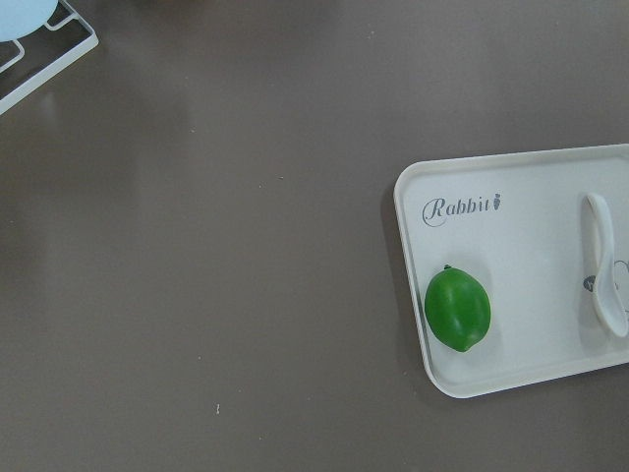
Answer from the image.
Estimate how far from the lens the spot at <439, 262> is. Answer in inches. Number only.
17.2

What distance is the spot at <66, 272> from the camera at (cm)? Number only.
37.2

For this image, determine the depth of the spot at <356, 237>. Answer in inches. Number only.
16.7

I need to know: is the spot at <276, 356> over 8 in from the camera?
Yes.

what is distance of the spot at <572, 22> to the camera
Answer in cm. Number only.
52.1

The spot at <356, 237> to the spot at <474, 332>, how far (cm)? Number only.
13.1

